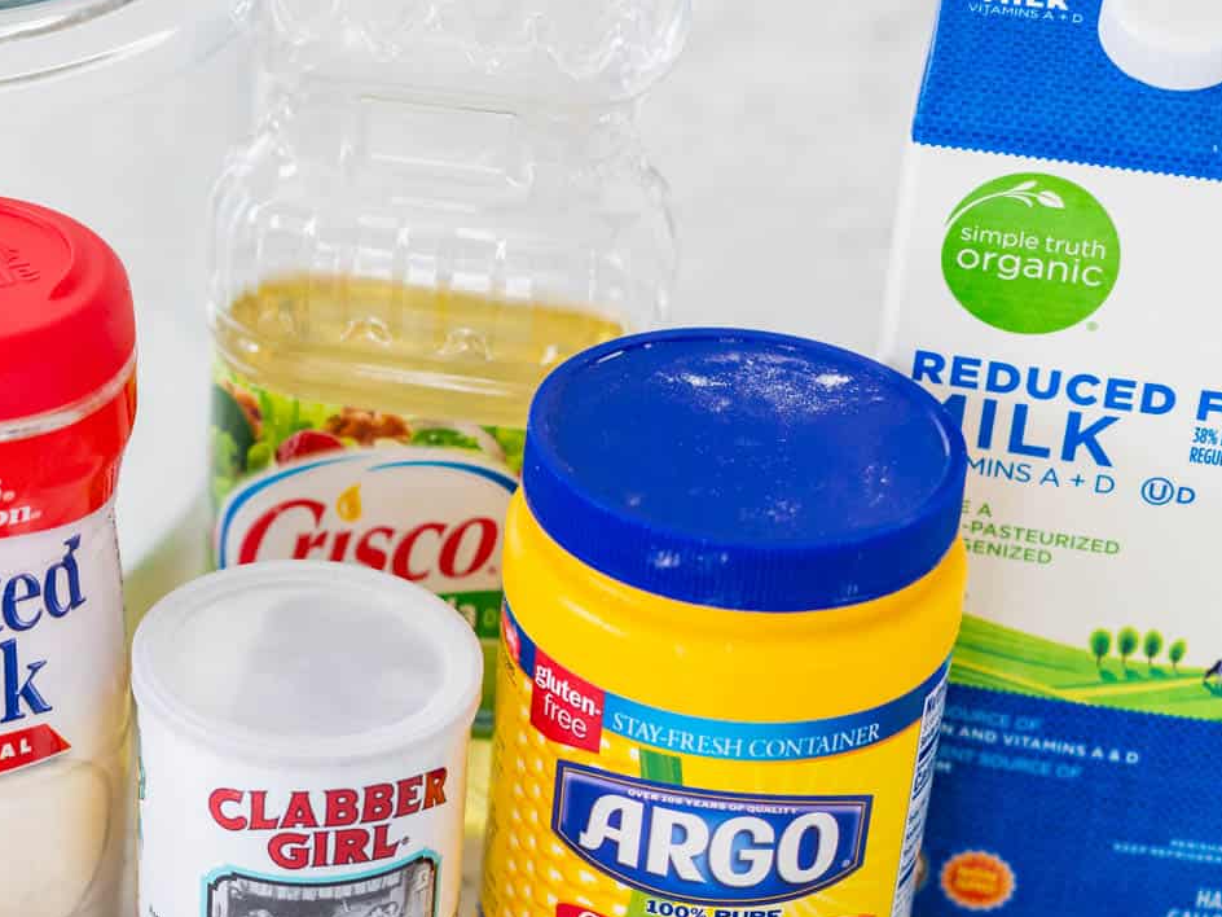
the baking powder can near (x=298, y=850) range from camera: 82.0 cm.
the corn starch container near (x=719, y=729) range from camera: 80.6 cm.
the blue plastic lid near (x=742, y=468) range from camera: 81.6 cm.
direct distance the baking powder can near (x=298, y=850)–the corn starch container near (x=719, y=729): 9.0 cm.
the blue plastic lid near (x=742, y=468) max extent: 8.9 cm.
